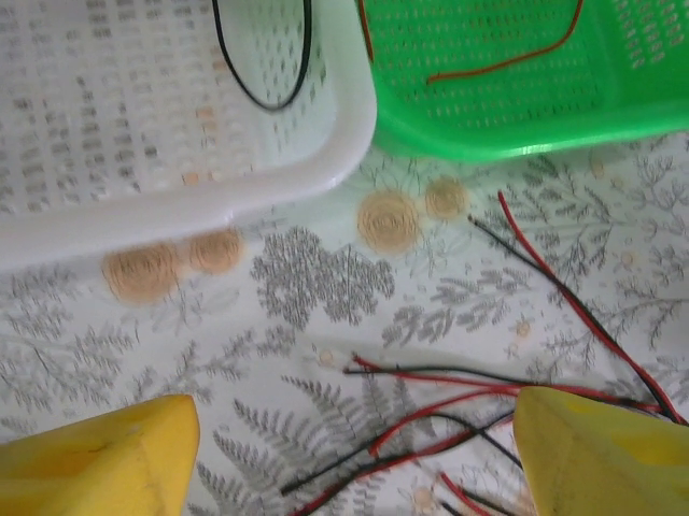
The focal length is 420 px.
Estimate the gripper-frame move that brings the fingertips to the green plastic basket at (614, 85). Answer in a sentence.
Shift 190 millimetres to the right, 54 millimetres up and 257 millimetres forward.
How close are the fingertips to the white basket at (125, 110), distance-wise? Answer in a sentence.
The straight-line distance between the gripper tips and the white basket at (125, 110) is 233 millimetres.
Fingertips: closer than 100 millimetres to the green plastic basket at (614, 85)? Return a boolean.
false
